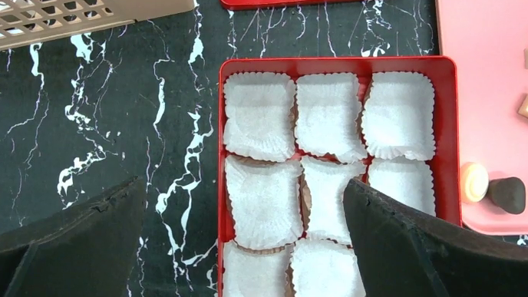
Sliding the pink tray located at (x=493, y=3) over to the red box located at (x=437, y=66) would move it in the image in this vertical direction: down.
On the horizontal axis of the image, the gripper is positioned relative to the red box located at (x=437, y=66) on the left.
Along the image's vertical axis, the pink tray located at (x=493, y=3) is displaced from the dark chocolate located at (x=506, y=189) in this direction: up.
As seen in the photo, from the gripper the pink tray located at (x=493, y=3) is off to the right.
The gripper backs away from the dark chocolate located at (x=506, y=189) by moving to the left.
